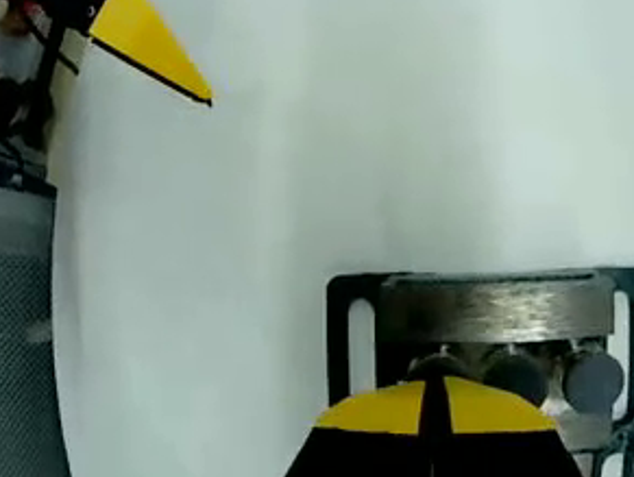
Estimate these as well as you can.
Looking at this photo, what's the depth of the vials at (587, 380)? Roughly is fine.
Answer: About 110 millimeters.
Looking at this photo, what's the depth of the spot at pixel (249, 475)? Roughly is fine.
Answer: About 207 millimeters.
Looking at this photo, what's the depth of the spot at pixel (471, 212)? Roughly is fine.
Answer: About 185 millimeters.
Looking at this photo, what's the depth of the spot at pixel (506, 347)? Roughly is fine.
Answer: About 135 millimeters.
Looking at this photo, what's the depth of the spot at pixel (227, 469)? Roughly is fine.
Answer: About 211 millimeters.
Looking at this photo, what's the depth of the spot at pixel (476, 325)? Roughly is fine.
Answer: About 140 millimeters.
Depth estimate for the spot at pixel (133, 35), please. Roughly is fine.
Answer: About 122 millimeters.
From where this photo was taken, how far away is the spot at pixel (591, 362)? Roughly is fine.
Answer: About 110 millimeters.
